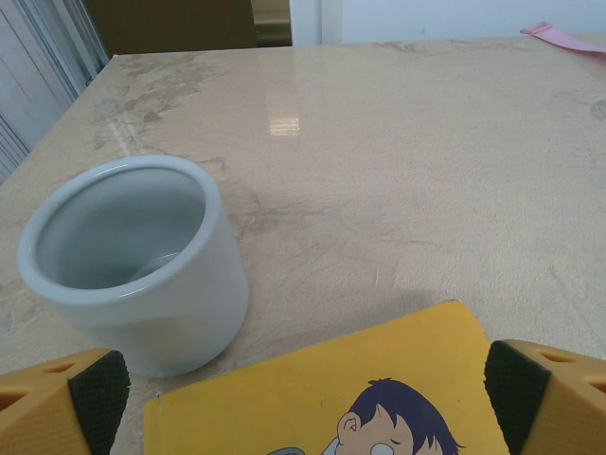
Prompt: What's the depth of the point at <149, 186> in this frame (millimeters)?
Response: 172

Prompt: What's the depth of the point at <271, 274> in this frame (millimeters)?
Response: 208

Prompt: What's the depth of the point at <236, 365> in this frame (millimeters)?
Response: 174

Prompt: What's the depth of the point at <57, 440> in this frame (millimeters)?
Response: 69

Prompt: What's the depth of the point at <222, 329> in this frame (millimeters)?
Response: 166

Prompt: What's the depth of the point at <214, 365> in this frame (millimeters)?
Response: 176

